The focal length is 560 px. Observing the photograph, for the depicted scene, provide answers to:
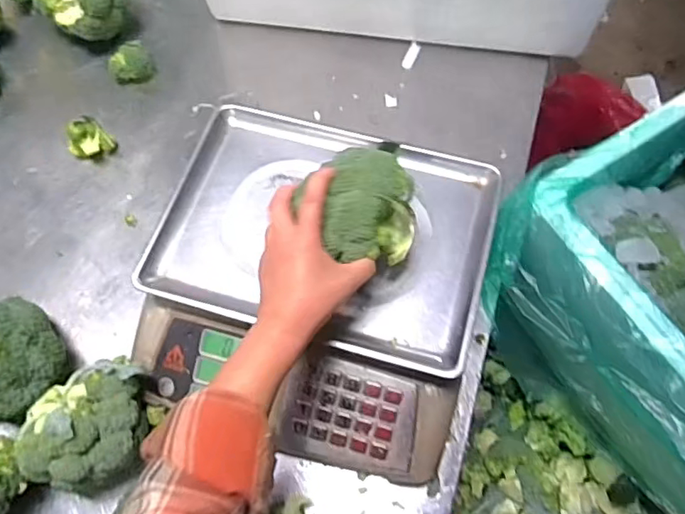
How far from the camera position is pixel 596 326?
608 millimetres

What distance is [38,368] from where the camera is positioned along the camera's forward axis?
59.3cm

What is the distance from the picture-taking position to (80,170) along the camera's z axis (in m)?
0.77

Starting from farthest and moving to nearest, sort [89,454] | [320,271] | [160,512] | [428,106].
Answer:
[428,106] → [89,454] → [320,271] → [160,512]

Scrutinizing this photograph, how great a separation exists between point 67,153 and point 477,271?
58.4 centimetres

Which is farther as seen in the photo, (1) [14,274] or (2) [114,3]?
(2) [114,3]

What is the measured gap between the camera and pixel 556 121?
4.366 ft

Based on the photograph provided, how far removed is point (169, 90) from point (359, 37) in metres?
0.29

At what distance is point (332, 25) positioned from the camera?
803mm

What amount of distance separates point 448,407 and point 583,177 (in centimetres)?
31.2

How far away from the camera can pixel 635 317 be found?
58.9cm

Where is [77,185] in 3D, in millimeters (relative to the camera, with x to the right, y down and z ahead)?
(-357, -96, 760)

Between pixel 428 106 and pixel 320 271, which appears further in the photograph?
pixel 428 106

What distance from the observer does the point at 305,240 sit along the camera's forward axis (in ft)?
1.55

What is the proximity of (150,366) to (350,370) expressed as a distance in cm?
21.4

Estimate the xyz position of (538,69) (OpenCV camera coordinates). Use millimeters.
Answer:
(282, -270, 795)

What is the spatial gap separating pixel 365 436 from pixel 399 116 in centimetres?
43.7

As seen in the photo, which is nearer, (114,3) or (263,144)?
(263,144)

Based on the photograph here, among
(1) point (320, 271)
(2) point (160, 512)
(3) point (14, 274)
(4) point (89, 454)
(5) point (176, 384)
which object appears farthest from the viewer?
(3) point (14, 274)

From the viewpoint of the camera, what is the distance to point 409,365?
0.53 meters

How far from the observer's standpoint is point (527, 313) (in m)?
0.67

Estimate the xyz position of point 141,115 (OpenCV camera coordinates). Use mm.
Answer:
(-286, -201, 801)

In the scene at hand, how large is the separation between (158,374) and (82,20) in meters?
0.53
